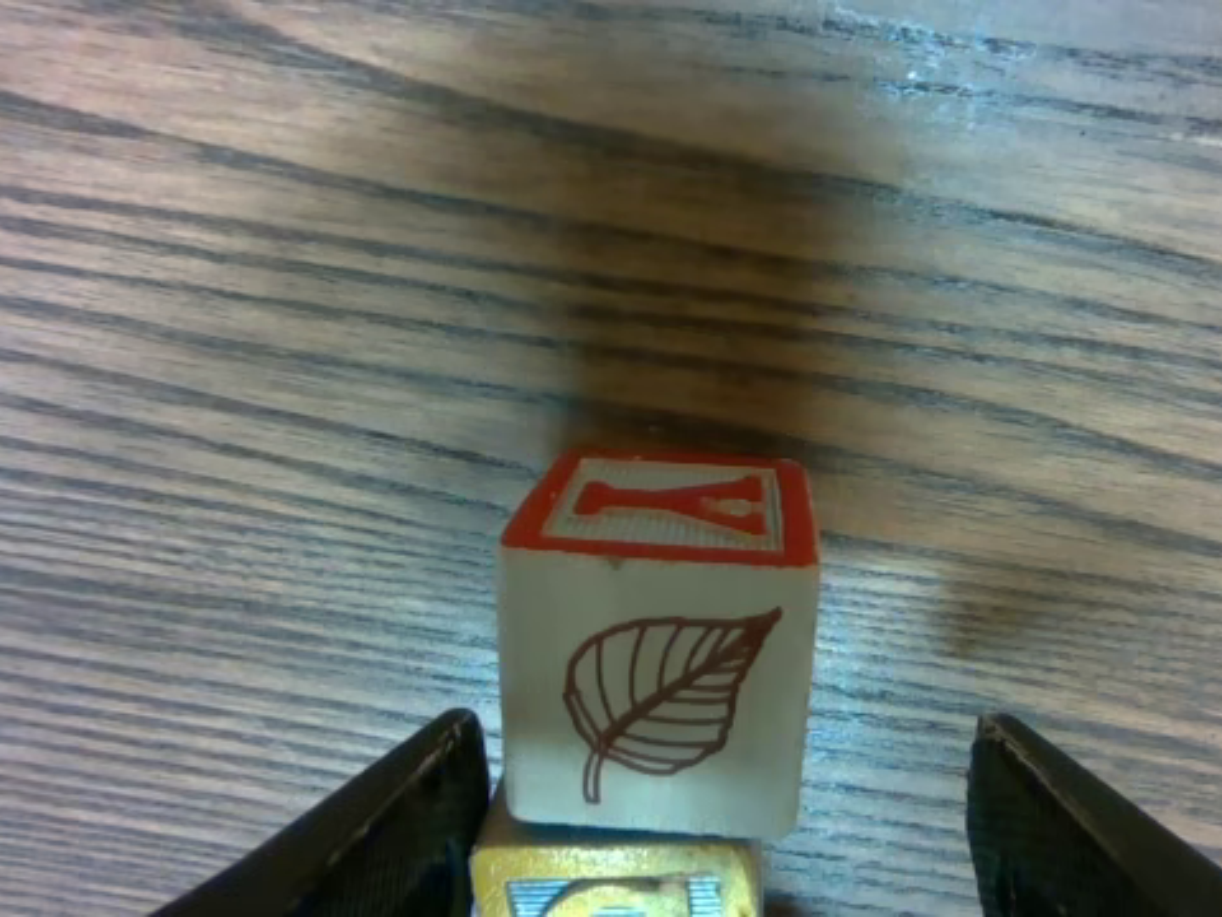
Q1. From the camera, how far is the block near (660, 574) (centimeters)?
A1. about 7.3 cm

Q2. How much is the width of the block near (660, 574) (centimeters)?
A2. about 2.8 cm

